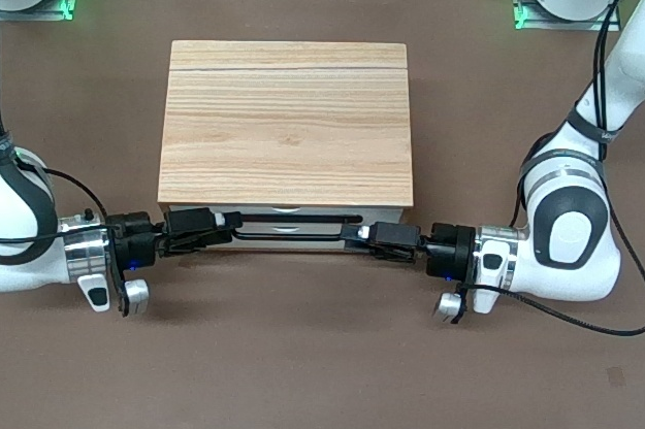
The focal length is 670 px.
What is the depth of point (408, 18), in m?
1.261
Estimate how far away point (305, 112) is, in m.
0.954
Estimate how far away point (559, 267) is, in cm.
84.3
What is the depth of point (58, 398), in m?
1.035
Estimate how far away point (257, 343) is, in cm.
106.6
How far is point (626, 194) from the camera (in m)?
1.145
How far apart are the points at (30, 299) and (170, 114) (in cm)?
39.4
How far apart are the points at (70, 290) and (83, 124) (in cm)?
30.4
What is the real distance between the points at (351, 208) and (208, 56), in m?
0.309
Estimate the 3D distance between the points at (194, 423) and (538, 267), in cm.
54.8
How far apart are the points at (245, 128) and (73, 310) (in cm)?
41.7
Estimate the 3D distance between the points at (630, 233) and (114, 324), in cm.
86.2
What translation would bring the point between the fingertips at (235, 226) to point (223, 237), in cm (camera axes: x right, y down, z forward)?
-2.0, 1.6, 2.6
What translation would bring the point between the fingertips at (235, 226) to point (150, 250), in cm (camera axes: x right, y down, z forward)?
-10.6, 3.3, -7.1
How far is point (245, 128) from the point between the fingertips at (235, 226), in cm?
13.9
